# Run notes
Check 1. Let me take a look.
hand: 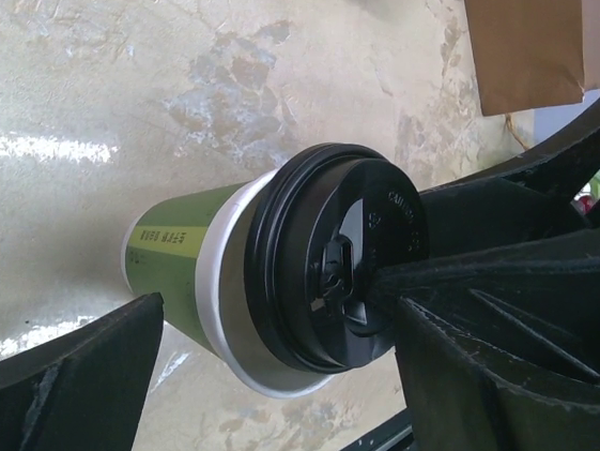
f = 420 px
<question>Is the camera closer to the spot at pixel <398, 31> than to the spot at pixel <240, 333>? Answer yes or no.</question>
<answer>No</answer>
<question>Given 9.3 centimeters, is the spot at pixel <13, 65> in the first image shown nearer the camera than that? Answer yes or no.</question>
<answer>No</answer>
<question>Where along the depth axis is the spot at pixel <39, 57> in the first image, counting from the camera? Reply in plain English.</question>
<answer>I'd say 19 centimeters.</answer>
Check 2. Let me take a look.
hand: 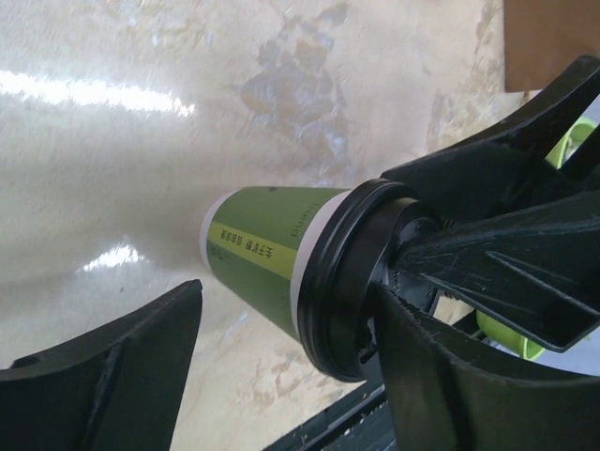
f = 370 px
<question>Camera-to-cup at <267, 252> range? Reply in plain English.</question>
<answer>15 centimeters.</answer>
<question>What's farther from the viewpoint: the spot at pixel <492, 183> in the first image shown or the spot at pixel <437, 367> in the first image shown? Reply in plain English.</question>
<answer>The spot at pixel <492, 183> in the first image shown is farther.</answer>
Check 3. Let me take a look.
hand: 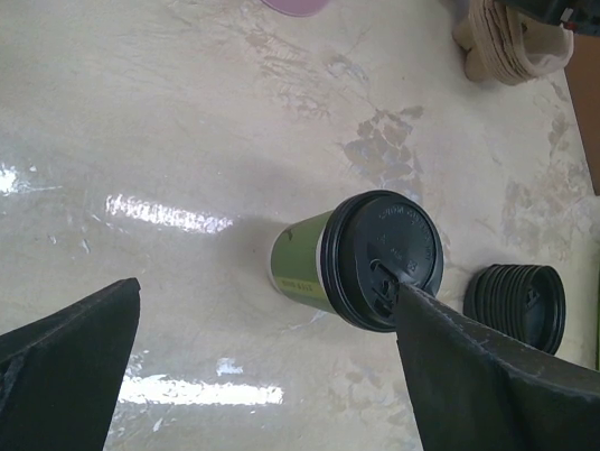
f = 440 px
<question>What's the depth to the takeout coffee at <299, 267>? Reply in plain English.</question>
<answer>Somewhere near 29 centimeters.</answer>
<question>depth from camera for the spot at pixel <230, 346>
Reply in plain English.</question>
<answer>Depth: 33 centimeters.</answer>
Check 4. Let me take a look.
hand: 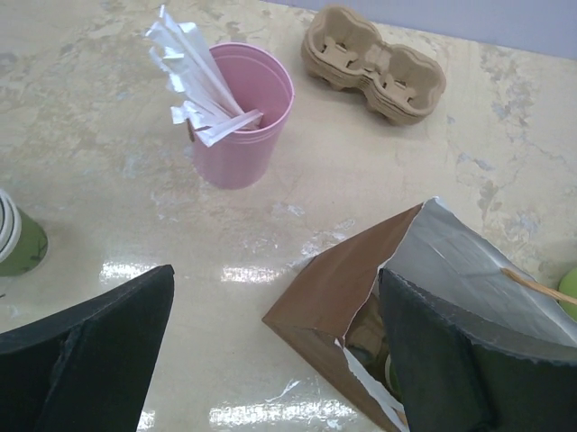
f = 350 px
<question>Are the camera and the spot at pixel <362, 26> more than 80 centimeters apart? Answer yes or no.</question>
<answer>No</answer>
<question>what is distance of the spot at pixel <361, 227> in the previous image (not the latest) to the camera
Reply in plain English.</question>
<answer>It's roughly 25 centimeters from the lens.</answer>
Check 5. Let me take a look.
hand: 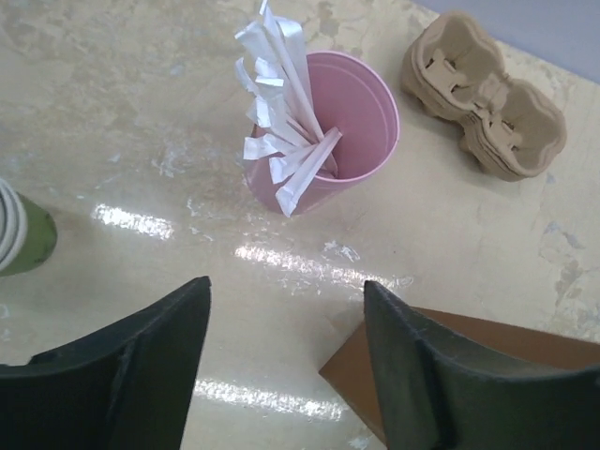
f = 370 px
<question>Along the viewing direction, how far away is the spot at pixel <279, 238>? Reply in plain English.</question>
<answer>41 centimeters or so.</answer>
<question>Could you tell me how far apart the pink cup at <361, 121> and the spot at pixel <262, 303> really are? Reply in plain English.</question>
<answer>Around 21 centimeters, point to point.</answer>
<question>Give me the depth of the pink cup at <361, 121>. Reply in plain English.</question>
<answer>34 centimeters or so.</answer>
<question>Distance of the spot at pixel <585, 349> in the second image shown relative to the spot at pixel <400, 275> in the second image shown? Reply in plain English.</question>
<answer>The distance is about 74 centimeters.</answer>
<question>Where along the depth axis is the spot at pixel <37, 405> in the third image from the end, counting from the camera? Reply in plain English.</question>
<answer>9 centimeters or so.</answer>
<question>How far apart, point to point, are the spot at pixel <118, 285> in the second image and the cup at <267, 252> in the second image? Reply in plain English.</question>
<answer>Best guess: 9 centimeters.</answer>
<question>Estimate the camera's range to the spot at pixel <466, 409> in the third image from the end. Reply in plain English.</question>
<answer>Roughly 9 centimeters from the viewpoint.</answer>
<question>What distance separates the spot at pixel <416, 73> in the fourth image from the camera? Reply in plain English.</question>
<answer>Roughly 53 centimeters from the viewpoint.</answer>
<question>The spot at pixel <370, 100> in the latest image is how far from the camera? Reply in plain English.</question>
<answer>It's about 31 centimeters away.</answer>
